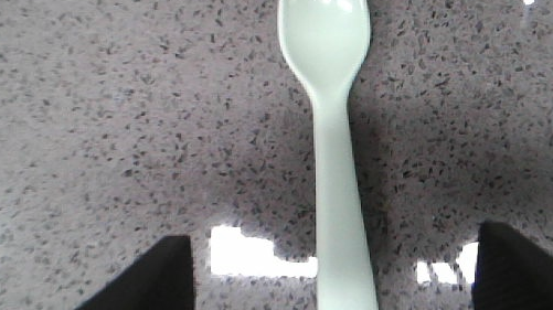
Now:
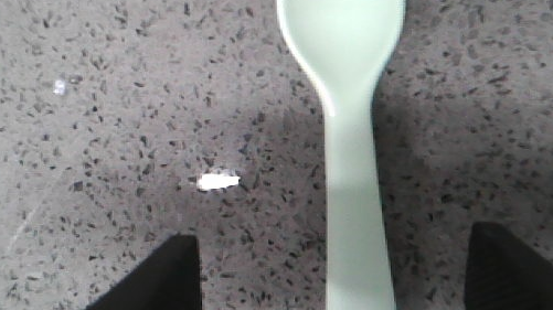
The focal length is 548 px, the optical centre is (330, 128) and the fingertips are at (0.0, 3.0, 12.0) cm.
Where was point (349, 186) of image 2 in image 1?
[332, 168]
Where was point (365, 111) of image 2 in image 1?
[343, 109]
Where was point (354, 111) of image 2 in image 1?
[335, 110]
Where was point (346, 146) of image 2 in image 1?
[329, 136]
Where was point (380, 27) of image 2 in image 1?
[352, 46]
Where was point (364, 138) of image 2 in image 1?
[343, 130]
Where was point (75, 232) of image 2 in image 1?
[125, 209]
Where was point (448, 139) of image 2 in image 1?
[407, 129]
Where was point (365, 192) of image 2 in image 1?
[345, 171]
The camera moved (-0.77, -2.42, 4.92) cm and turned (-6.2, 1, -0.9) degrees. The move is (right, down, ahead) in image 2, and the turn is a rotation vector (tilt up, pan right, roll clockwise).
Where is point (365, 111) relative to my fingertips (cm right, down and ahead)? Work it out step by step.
In image 1: (343, 109)
Lens distortion: small
Corrected for the turn = (343, 109) rotated by (6.2, -1, 0.9) degrees = (334, 49)
Disparity in y = 49 − 111 = -62 px
Pixels from centre = 49 − 128 = -79 px
Depth = (focal length × move down − pixels from centre × move ahead) ÷ disparity = (548 × (-2.42) − (-79) × 4.92) ÷ (-62) = (-1326.16 − (-388.68)) ÷ (-62) = -937.48 ÷ (-62) = 15.1 cm
Right of the camera = (x − centre x) × depth ÷ focal length = (365 − 330) × 15.1 ÷ 548 = 1.0 cm
Down from the camera = (y − centre y) × depth ÷ focal length = (111 − 128) × 15.1 ÷ 548 = -0.5 cm
From the fingertips = (right, down, depth) − fingertips = (1.0, -0.5, 15.1) − (0.0, 3.0, 12.0) = (1.0, -3.5, 3.1) cm
Between the fingers? no
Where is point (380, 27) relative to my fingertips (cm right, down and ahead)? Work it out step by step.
In image 1: (352, 46)
Lens distortion: small
Corrected for the turn = (352, 46) rotated by (6.2, -1, 0.9) degrees = (345, -16)
Disparity in y = -16 − 27 = -43 px
Pixels from centre = -16 − 128 = -144 px
Depth = (focal length × move down − pixels from centre × move ahead) ÷ disparity = (548 × (-2.42) − (-144) × 4.92) ÷ (-43) = (-1326.16 − (-708.48)) ÷ (-43) = -617.68 ÷ (-43) = 14.4 cm
Right of the camera = (x − centre x) × depth ÷ focal length = (380 − 330) × 14.4 ÷ 548 = 1.3 cm
Down from the camera = (y − centre y) × depth ÷ focal length = (27 − 128) × 14.4 ÷ 548 = -2.7 cm
From the fingertips = (right, down, depth) − fingertips = (1.3, -2.7, 14.4) − (0.0, 3.0, 12.0) = (1.3, -5.7, 2.4) cm
Between the fingers? no
